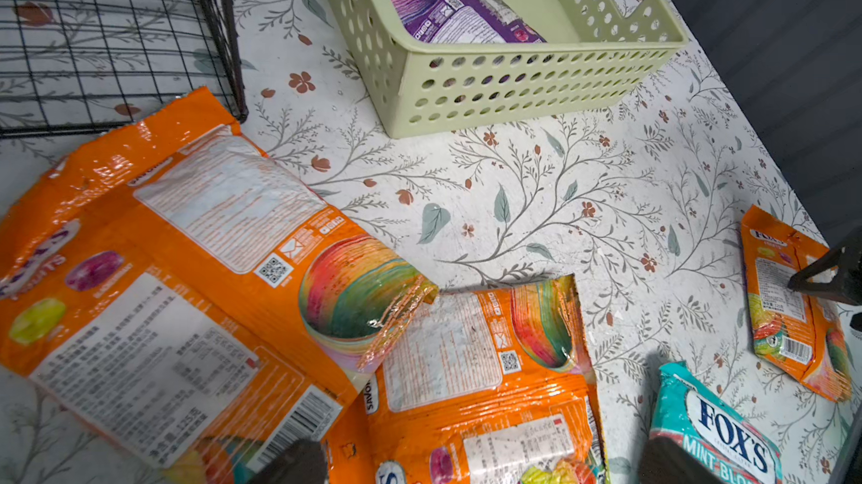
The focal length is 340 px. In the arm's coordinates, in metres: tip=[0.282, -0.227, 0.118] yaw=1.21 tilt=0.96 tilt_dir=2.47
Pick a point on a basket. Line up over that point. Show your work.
Basket: pixel (436, 86)
Where the gripper would land: (413, 442)
Gap right in the image: about -0.008 m, ignoring height (the point only appears right of the landing spot because of the viewpoint)
Gap up in the image: about 0.185 m
Image right, in the arm's axes = (cos(yaw), sin(yaw)) = (cos(1.21), sin(1.21)) = (0.353, 0.936)
Image up, in the arm's axes = (-sin(yaw), cos(yaw)) = (-0.936, 0.353)
Move = gap right * image right + gap up * image up = -0.008 * (0.353, 0.936) + 0.185 * (-0.936, 0.353) = (-0.176, 0.058) m
Goal = tip + move = (0.282, -0.227) + (-0.176, 0.058) = (0.106, -0.169) m
Distance to move = sqrt((-0.176)^2 + 0.058^2) = 0.185 m
Lined up before the move (within 0.02 m)? 0.185 >= 0.02, so no
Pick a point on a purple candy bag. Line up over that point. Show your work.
Purple candy bag: pixel (449, 9)
Where the gripper would land: (413, 442)
Gap right in the image: about 0.002 m
Gap up in the image: about 0.280 m
Image right, in the arm's axes = (cos(yaw), sin(yaw)) = (cos(1.21), sin(1.21)) = (0.353, 0.936)
Image up, in the arm's axes = (-sin(yaw), cos(yaw)) = (-0.936, 0.353)
Move = gap right * image right + gap up * image up = 0.002 * (0.353, 0.936) + 0.280 * (-0.936, 0.353) = (-0.261, 0.101) m
Goal = tip + move = (0.282, -0.227) + (-0.261, 0.101) = (0.021, -0.126) m
Distance to move = sqrt((-0.261)^2 + 0.101^2) = 0.280 m
Lined up before the move (within 0.02 m)? 0.280 >= 0.02, so no
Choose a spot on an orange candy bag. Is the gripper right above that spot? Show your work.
Orange candy bag: pixel (203, 307)
Where the gripper would land: (413, 442)
Gap right in the image: about -0.097 m
Gap up in the image: about 0.051 m
Image right, in the arm's axes = (cos(yaw), sin(yaw)) = (cos(1.21), sin(1.21)) = (0.353, 0.936)
Image up, in the arm's axes = (-sin(yaw), cos(yaw)) = (-0.936, 0.353)
Move = gap right * image right + gap up * image up = -0.097 * (0.353, 0.936) + 0.051 * (-0.936, 0.353) = (-0.082, -0.073) m
Goal = tip + move = (0.282, -0.227) + (-0.082, -0.073) = (0.200, -0.300) m
Distance to move = sqrt((-0.082)^2 + (-0.073)^2) = 0.110 m
Lined up (within 0.02 m)? 0.110 >= 0.02, so no
